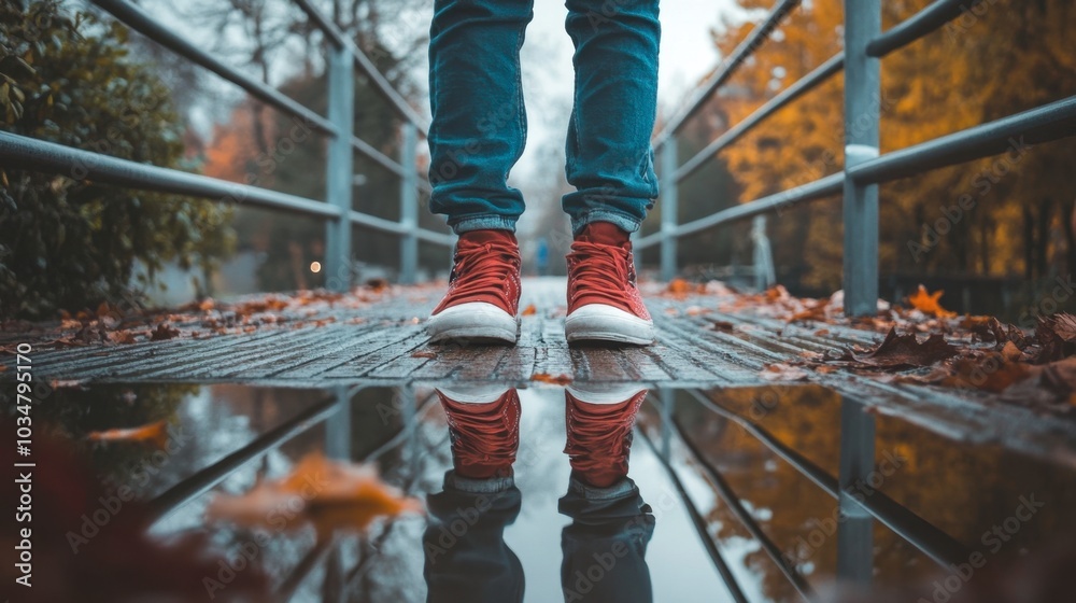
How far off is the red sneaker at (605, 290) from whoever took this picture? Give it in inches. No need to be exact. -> 39 in
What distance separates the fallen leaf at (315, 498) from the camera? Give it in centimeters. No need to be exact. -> 47 cm
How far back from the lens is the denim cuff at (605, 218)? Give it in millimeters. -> 1031 mm
